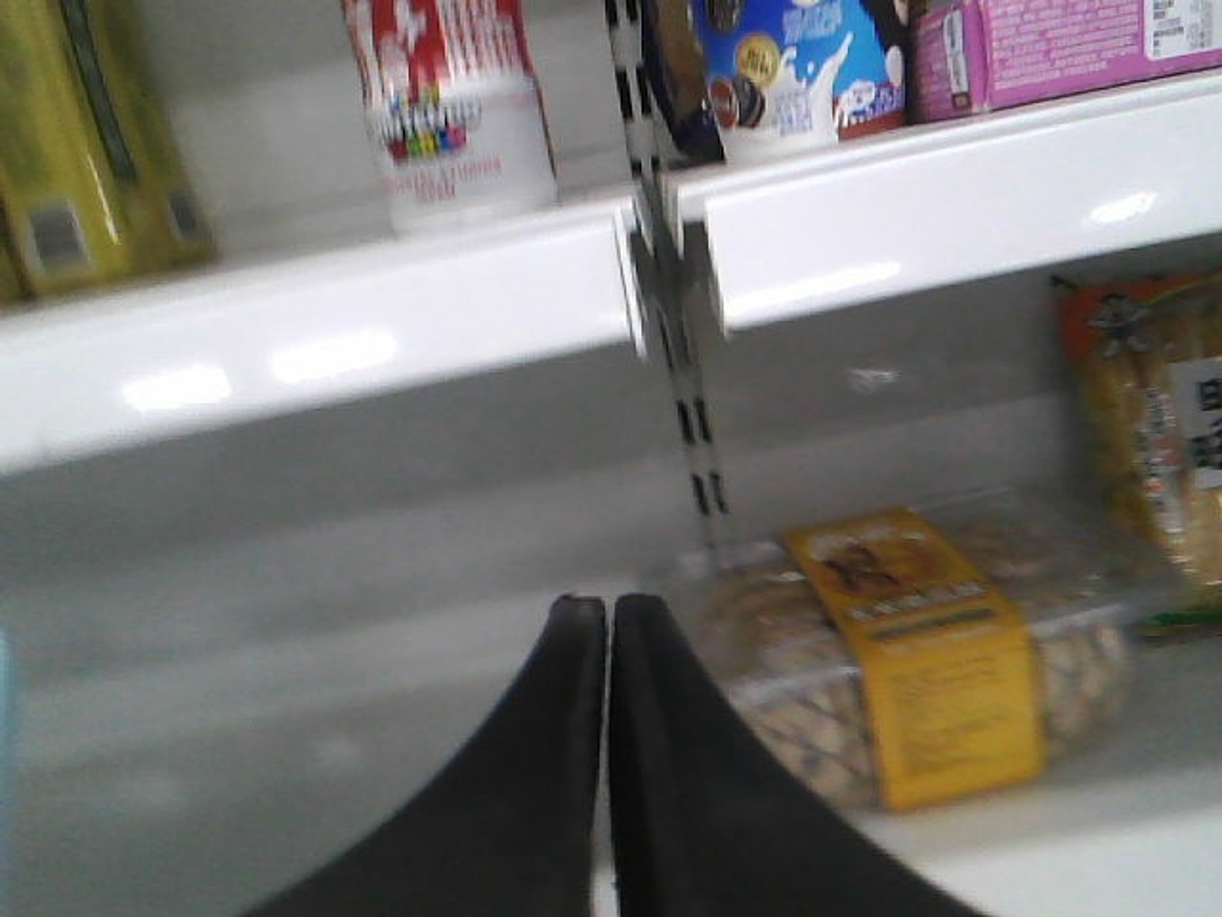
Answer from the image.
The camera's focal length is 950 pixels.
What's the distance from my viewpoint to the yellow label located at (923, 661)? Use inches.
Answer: approximately 16.1 in
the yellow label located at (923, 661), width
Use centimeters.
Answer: approximately 7.4 cm
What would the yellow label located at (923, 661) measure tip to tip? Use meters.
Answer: approximately 0.161 m
